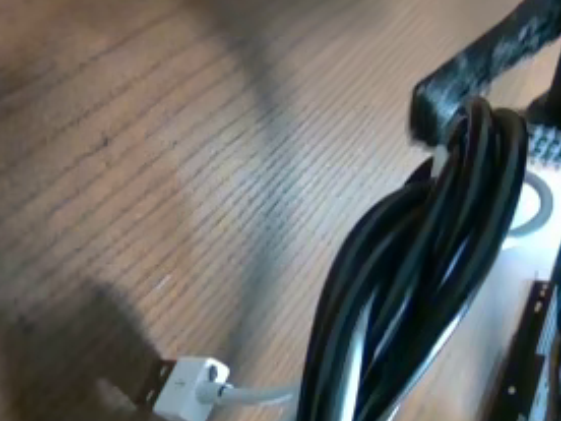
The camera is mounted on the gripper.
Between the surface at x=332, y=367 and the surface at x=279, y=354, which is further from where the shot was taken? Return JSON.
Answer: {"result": "surface at x=279, y=354"}
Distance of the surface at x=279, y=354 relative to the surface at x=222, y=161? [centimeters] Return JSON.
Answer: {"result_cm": 6.7}
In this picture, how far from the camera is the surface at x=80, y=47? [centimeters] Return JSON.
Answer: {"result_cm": 13.0}
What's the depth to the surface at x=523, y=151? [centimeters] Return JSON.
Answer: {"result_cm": 10.4}
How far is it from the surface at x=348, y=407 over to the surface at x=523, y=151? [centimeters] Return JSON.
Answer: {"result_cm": 4.9}
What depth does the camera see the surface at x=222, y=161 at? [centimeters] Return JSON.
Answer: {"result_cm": 17.2}
